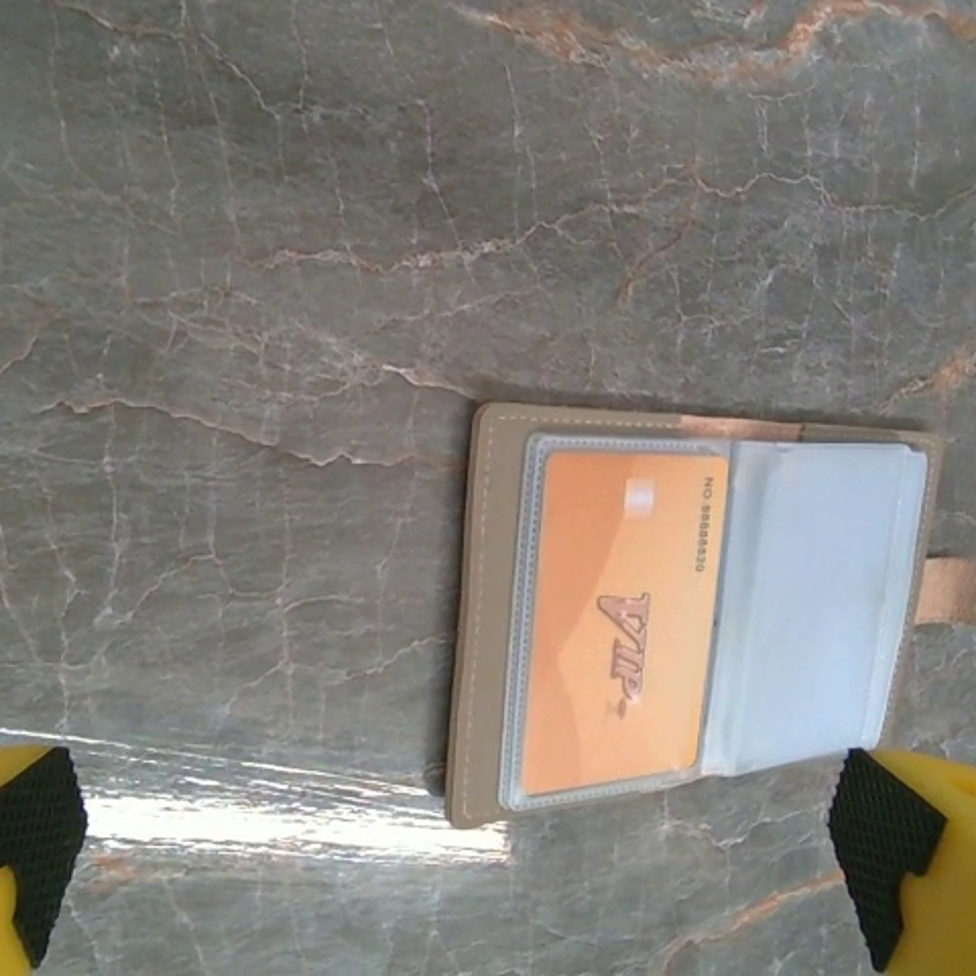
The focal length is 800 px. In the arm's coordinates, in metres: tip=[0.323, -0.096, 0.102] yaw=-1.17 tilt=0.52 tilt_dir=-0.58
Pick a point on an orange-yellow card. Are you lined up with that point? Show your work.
Orange-yellow card: at (629, 543)
Going straight down, the gripper lands at: (279, 587)
Offset right in the picture: about 0.085 m
Offset up in the picture: about 0.002 m
Picture right, in the arm's axes = (cos(yaw), sin(yaw)) = (cos(-1.17), sin(-1.17)) = (0.390, -0.921)
Picture up, in the arm's axes = (-sin(yaw), cos(yaw)) = (0.921, 0.390)
Move = offset right * picture right + offset up * picture up = 0.085 * (0.390, -0.921) + 0.002 * (0.921, 0.390) = (0.035, -0.078) m
Target = tip + move = (0.323, -0.096) + (0.035, -0.078) = (0.358, -0.174) m
Distance to move = sqrt(0.035^2 + (-0.078)^2) = 0.085 m
Lined up (within 0.02 m)? 0.085 >= 0.02, so no
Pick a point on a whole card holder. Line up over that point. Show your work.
Whole card holder: at (692, 588)
Going straight down, the gripper lands at: (279, 587)
Offset right in the picture: about 0.105 m
Offset up in the picture: about -0.012 m
Picture right, in the arm's axes = (cos(yaw), sin(yaw)) = (cos(-1.17), sin(-1.17)) = (0.390, -0.921)
Picture up, in the arm's axes = (-sin(yaw), cos(yaw)) = (0.921, 0.390)
Move = offset right * picture right + offset up * picture up = 0.105 * (0.390, -0.921) + (-0.012) * (0.921, 0.390) = (0.030, -0.101) m
Target = tip + move = (0.323, -0.096) + (0.030, -0.101) = (0.353, -0.197) m
Distance to move = sqrt(0.030^2 + (-0.101)^2) = 0.105 m
Already lined up (within 0.02 m)? 0.105 >= 0.02, so no
